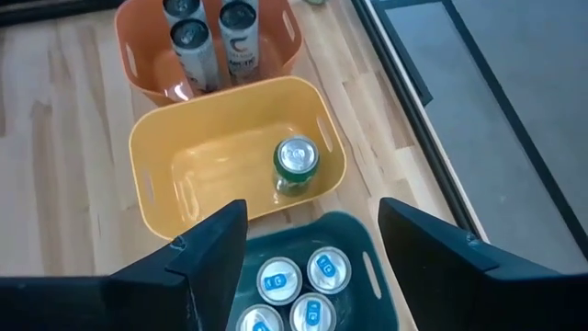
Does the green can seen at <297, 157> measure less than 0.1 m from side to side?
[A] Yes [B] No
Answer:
A
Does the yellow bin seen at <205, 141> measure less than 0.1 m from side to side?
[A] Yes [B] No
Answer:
B
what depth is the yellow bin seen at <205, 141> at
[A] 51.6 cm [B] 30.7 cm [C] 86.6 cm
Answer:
A
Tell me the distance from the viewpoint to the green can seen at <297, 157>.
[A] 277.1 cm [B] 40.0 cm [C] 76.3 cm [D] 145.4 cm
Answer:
B
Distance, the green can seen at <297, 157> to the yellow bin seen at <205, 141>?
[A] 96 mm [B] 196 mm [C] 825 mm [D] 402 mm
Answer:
B
